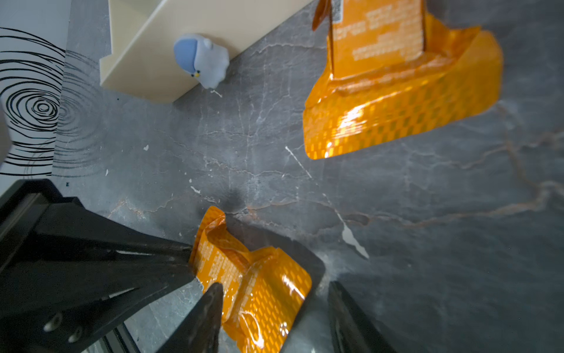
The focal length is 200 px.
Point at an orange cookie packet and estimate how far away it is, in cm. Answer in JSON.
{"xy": [267, 284], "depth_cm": 10.4}
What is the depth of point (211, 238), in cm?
12.4
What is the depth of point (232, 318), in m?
0.109
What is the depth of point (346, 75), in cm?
8.3
